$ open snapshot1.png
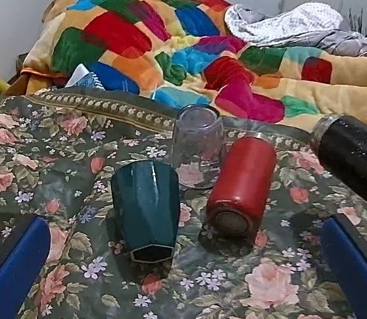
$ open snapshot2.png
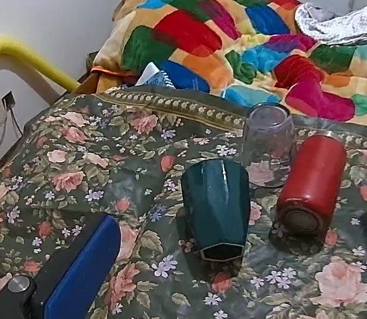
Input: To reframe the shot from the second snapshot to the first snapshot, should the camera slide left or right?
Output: Right.
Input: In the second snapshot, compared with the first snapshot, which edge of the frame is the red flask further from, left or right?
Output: Left.
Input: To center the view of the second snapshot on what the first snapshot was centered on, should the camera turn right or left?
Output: Right.
